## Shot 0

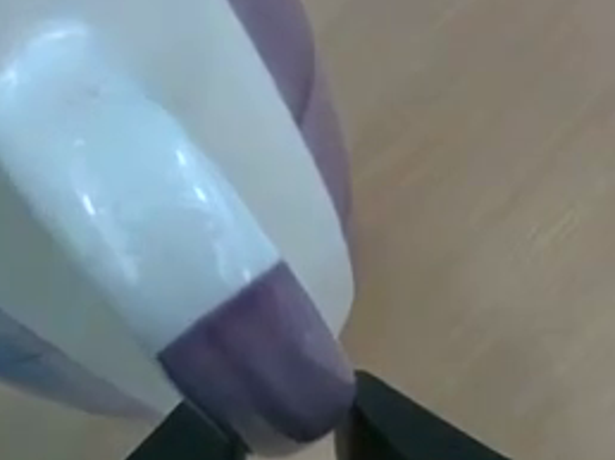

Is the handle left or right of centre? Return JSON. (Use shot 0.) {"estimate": "left"}
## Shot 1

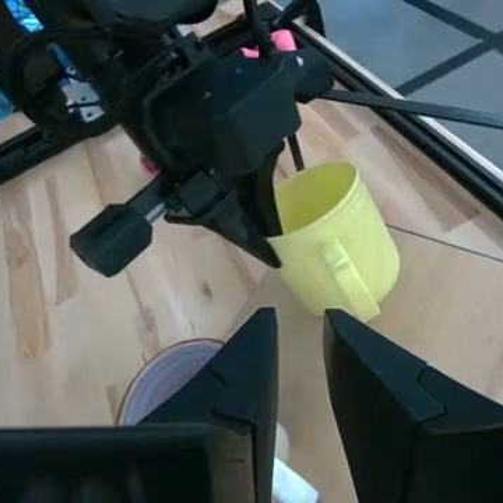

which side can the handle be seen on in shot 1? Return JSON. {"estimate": "right"}
